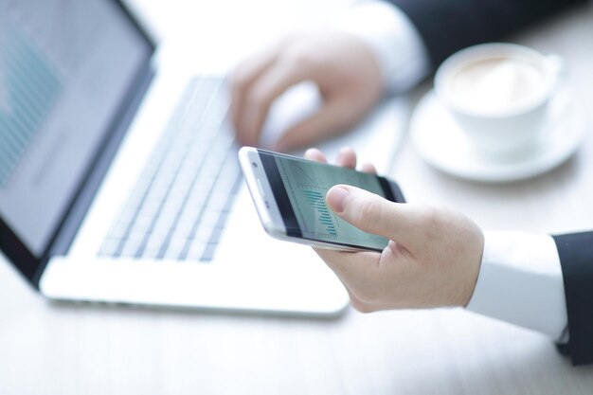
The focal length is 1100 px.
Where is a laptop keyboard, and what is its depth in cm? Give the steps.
Pixel: (182, 185)
Endpoints: (150, 257), (222, 80)
Size in the image = sqrt((222 - 150)**2 + (257 - 80)**2) = 191 px
Real size ~ 17.4 cm
Depth = focal length * real size / size in the image = 1100 * 17.4 / 191 = 100.2 cm
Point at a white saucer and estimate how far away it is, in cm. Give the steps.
Pixel: (492, 170)
Endpoints: (414, 143), (583, 137)
Size in the image = sqrt((583 - 414)**2 + (143 - 137)**2) = 169 px
Real size ~ 14.9 cm
Depth = focal length * real size / size in the image = 1100 * 14.9 / 169 = 97.0 cm
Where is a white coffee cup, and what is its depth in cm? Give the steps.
Pixel: (499, 95)
Endpoints: (437, 73), (548, 113)
Size in the image = sqrt((548 - 437)**2 + (113 - 73)**2) = 118 px
Real size ~ 10.3 cm
Depth = focal length * real size / size in the image = 1100 * 10.3 / 118 = 96.0 cm
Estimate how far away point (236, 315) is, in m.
0.90
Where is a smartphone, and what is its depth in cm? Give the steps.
Pixel: (305, 200)
Endpoints: (241, 168), (386, 240)
Size in the image = sqrt((386 - 241)**2 + (240 - 168)**2) = 162 px
Real size ~ 11.6 cm
Depth = focal length * real size / size in the image = 1100 * 11.6 / 162 = 78.8 cm
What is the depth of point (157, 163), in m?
1.05
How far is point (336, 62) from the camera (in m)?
1.04
